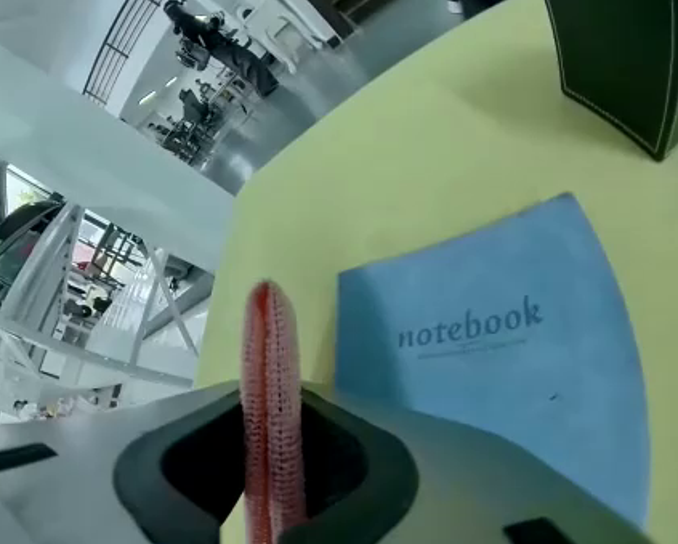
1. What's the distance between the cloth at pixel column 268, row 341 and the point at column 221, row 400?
2.8 centimetres
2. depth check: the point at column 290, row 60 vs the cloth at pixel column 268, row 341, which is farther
the point at column 290, row 60
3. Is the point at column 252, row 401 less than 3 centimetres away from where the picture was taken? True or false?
false
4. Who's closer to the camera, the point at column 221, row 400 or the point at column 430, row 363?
the point at column 221, row 400
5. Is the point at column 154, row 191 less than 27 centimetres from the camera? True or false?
false
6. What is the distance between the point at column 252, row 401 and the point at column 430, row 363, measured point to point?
8.5 centimetres
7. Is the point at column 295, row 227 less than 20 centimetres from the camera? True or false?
false
